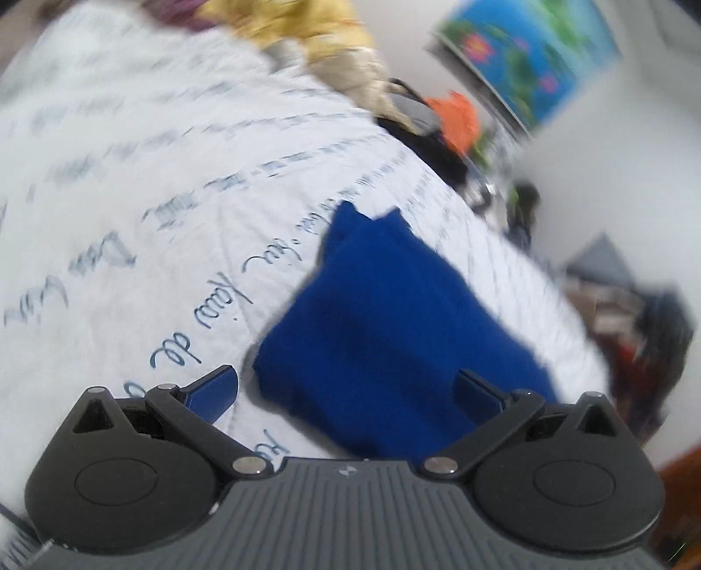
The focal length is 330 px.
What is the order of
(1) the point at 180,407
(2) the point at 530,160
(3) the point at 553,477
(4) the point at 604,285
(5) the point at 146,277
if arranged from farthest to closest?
(2) the point at 530,160, (4) the point at 604,285, (5) the point at 146,277, (1) the point at 180,407, (3) the point at 553,477

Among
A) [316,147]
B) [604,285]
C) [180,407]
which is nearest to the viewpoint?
[180,407]

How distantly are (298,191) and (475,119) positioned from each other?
5.054ft

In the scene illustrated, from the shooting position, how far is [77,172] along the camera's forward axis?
14.4 centimetres

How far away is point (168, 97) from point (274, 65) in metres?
0.320

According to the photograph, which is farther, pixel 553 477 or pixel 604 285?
pixel 604 285

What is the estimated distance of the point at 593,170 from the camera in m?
2.089

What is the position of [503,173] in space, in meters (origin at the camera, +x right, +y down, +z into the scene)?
(1.272, -0.962, 2.274)

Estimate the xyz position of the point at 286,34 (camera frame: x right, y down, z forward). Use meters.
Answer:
(-0.143, -0.633, 0.603)

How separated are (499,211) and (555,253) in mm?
1965

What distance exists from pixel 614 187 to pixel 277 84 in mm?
2812

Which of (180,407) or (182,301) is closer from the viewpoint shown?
(180,407)

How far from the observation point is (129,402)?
0.080 meters

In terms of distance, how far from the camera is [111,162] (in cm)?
16.6

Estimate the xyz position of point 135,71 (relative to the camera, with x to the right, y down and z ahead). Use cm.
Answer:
(-22.1, -23.3, 22.9)

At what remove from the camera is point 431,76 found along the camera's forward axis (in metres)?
1.855

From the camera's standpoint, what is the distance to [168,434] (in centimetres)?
7.4

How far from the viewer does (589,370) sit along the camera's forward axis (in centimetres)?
69.3

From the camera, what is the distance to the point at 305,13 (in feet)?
1.912

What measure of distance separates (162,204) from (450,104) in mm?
1579

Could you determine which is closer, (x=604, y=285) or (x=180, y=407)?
(x=180, y=407)

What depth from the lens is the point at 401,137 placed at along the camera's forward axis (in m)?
0.724

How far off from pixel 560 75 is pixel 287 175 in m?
2.809
